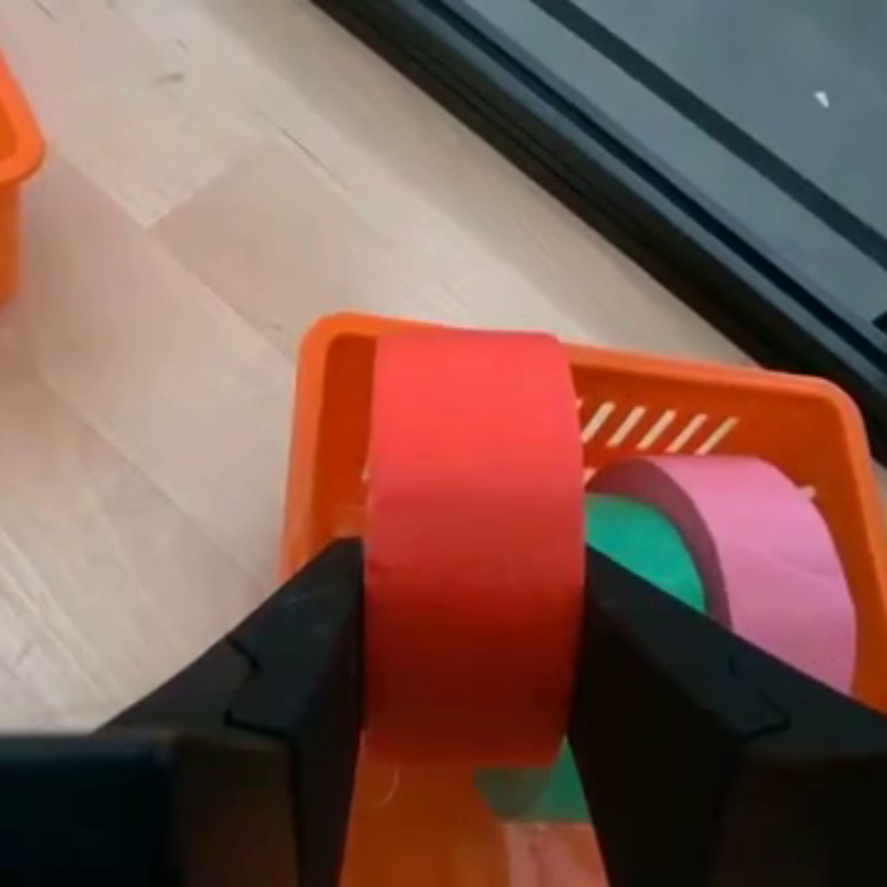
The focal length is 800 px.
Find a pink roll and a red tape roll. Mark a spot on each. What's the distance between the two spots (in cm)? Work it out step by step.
Pink roll: pixel (752, 528), depth ≈ 14.0 cm
Red tape roll: pixel (474, 447), depth ≈ 9.1 cm
Difference across the image ≈ 5.6 cm
Depth difference = 14.0 - 9.1 = 4.9 cm
Straight-line distance = √(difference across the image² + depth difference²) = √(5.6² + 4.9²) = 7.4 cm
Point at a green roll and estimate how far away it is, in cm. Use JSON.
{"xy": [533, 797], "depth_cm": 12.8}
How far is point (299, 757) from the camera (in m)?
0.063
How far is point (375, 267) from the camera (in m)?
0.220
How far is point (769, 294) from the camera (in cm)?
22.5
